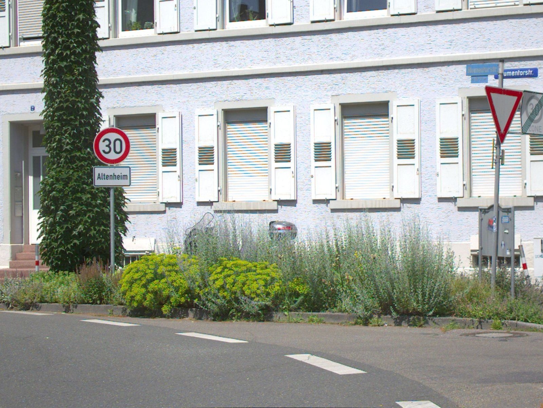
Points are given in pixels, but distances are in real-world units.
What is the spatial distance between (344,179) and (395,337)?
9.58 meters

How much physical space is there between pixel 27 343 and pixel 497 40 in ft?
39.2

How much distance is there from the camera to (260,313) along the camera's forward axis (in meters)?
15.8

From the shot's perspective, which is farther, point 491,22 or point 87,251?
point 491,22

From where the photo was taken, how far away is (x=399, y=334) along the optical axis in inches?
563

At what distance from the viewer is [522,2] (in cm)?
2177

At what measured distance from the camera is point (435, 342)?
12.9m

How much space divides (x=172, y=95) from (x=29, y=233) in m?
4.84

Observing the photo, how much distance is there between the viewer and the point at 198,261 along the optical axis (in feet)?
56.3

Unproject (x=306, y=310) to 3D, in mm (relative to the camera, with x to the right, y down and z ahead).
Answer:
(482, 1441, 15845)

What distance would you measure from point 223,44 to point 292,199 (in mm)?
3541

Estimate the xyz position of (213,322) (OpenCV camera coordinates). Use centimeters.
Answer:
(-80, 165, 1631)

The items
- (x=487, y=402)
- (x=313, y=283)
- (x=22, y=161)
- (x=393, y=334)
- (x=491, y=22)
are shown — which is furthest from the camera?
(x=22, y=161)

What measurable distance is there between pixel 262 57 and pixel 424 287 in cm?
997

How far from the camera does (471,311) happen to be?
14.8 metres

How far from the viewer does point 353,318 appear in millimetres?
15285

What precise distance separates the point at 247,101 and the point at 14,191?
6014mm

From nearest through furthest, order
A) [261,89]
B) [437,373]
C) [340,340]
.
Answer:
[437,373] < [340,340] < [261,89]

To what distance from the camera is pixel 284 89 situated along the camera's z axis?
2350 cm

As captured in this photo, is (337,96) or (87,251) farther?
(337,96)

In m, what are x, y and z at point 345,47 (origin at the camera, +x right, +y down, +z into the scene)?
(1.46, -3.07, 22.97)

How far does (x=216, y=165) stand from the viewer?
23985mm
